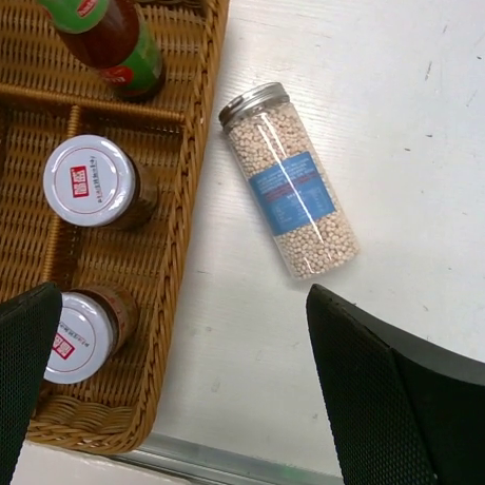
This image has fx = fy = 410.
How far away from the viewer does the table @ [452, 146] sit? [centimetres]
35.3 cm.
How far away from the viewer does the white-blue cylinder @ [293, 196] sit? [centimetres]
30.8 cm.
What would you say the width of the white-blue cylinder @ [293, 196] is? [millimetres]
56 mm.
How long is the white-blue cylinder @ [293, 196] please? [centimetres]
14.9 cm.
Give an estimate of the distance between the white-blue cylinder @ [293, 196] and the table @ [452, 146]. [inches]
6.4 in.
